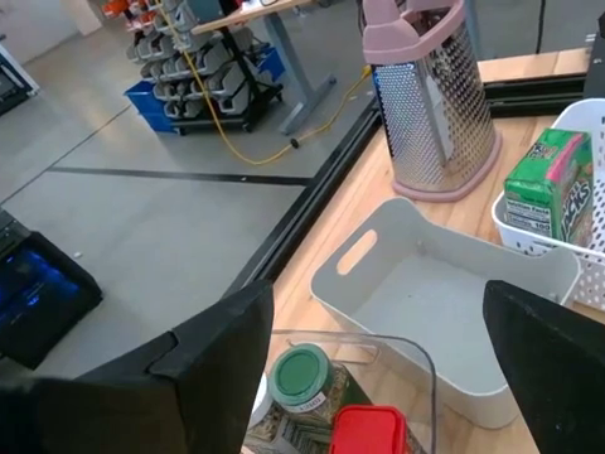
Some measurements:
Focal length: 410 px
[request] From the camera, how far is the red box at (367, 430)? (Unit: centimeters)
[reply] 25.4 centimetres.
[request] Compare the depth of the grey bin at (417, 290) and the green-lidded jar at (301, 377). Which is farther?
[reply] The grey bin.
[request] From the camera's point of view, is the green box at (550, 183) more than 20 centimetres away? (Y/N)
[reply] Y.
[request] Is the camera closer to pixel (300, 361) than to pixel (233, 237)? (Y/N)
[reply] Y.
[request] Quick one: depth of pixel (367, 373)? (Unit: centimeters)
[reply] 37.1 centimetres.
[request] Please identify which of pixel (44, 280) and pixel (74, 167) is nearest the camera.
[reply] Pixel (44, 280).
